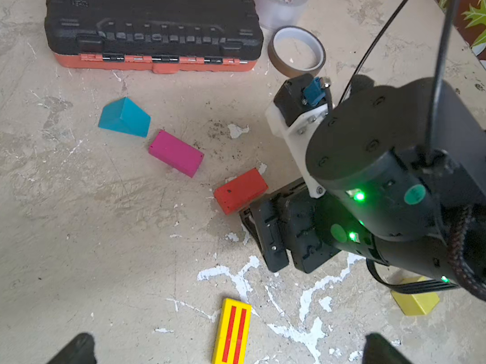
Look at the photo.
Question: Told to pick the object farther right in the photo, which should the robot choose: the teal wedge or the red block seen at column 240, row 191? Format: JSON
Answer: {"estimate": "the red block"}

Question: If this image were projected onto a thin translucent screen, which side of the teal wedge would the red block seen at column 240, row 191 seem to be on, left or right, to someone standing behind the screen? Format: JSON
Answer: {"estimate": "left"}

